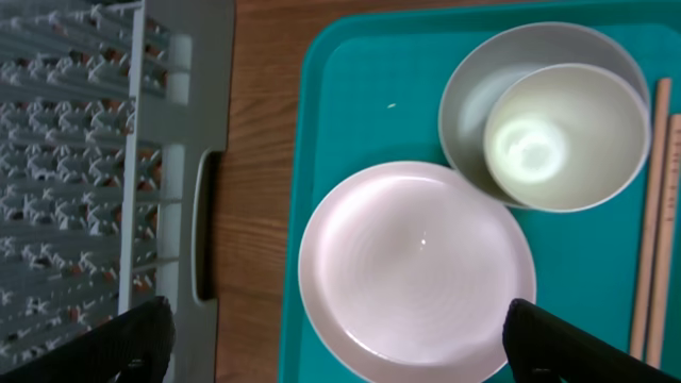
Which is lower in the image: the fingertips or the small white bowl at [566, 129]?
The fingertips are lower in the image.

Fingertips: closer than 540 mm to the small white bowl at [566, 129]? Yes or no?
yes

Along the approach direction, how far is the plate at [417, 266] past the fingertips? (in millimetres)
169 mm from the fingertips.

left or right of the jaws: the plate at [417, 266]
Right for the plate at [417, 266].

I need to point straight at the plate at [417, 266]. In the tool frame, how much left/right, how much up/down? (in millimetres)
You'd move 67 mm to the right and 110 mm down.

